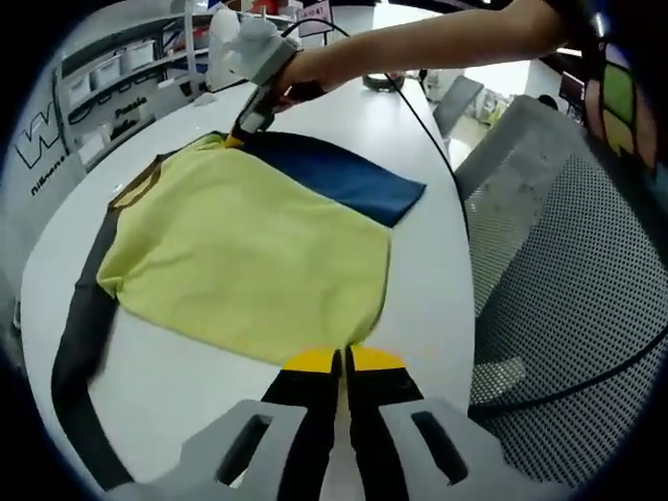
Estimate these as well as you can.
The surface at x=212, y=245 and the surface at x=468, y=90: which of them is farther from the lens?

the surface at x=468, y=90

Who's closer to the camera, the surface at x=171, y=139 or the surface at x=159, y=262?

the surface at x=159, y=262

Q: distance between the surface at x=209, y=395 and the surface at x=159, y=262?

about 5.1 inches

